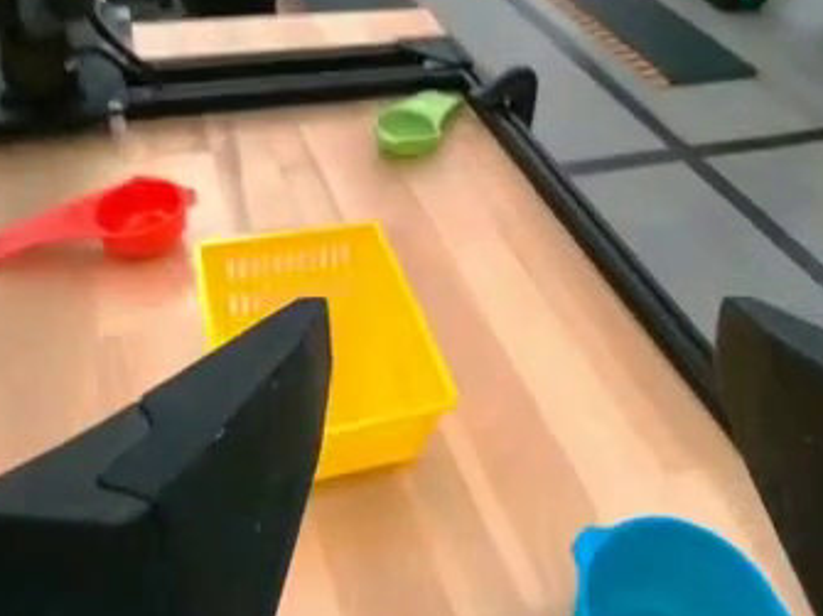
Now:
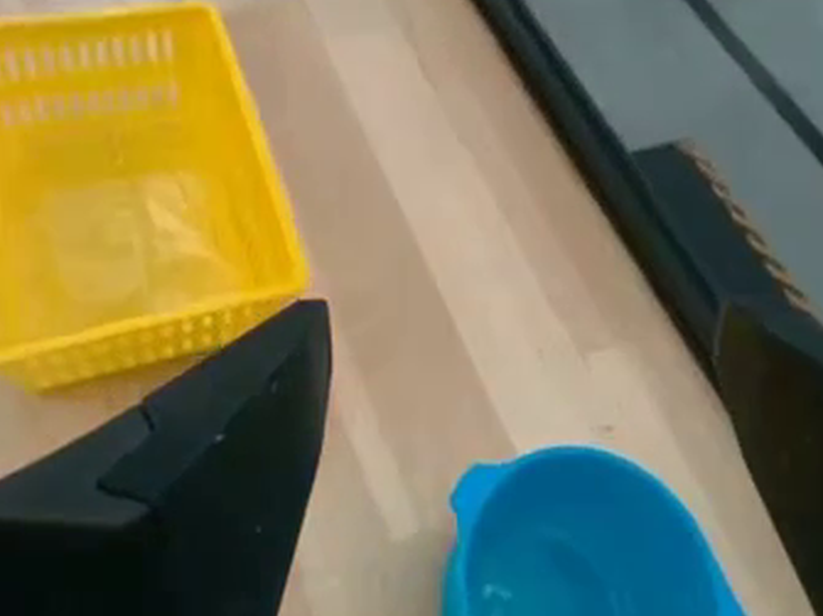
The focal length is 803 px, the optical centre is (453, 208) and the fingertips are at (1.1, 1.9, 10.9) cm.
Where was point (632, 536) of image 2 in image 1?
[713, 593]
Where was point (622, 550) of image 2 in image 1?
[708, 610]
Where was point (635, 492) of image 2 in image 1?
[710, 553]
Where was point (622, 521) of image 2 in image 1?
[704, 584]
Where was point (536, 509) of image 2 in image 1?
[636, 576]
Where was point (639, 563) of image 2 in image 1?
out of view
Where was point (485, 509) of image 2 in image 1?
[594, 561]
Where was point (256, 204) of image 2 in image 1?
[415, 354]
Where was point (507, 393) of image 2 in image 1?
[606, 499]
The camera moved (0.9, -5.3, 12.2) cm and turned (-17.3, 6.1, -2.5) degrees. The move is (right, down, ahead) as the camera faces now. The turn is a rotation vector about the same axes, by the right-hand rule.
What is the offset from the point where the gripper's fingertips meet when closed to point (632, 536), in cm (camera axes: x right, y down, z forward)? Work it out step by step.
In image 1: (713, 593)
Lens distortion: small
With the camera's turn undone = (713, 593) rotated by (17.3, -6.1, 2.5) degrees = (592, 327)
Shift in y = 327 - 536 = -209 px
Pixels from centre = 327 - 208 = 119 px
Depth = (focal length × move down - pixels from centre × move ahead) / shift = (803 × (-5.3) - 119 × 12.2) / (-209) = (-4255.9 - 1451.8) / (-209) = -5707.7 / (-209) = 27.3 cm
Right of the camera = (x - centre x) × depth / focal length = (632 - 453) × 27.3 / 803 = 6.1 cm
Down from the camera = (y - centre y) × depth / focal length = (536 - 208) × 27.3 / 803 = 11.2 cm
Offset = (right, down, depth) - fingertips = (6.1, 11.2, 27.3) - (1.1, 1.9, 10.9) = (5.0, 9.3, 16.4) cm
Between the fingers? no
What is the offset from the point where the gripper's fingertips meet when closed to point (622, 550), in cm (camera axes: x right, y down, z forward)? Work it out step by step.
In image 1: (708, 610)
Lens distortion: small
With the camera's turn undone = (708, 610) rotated by (17.3, -6.1, 2.5) degrees = (586, 341)
Shift in y = 341 - 550 = -209 px
Pixels from centre = 341 - 208 = 133 px
Depth = (focal length × move down - pixels from centre × move ahead) / shift = (803 × (-5.3) - 133 × 12.2) / (-209) = (-4255.9 - 1622.6) / (-209) = -5878.5 / (-209) = 28.1 cm
Right of the camera ≈ 6.0 cm
Down from the camera ≈ 12.1 cm
Offset = (right, down, depth) - fingertips = (6.0, 12.1, 28.1) - (1.1, 1.9, 10.9) = (4.9, 10.2, 17.2) cm
Between the fingers? no
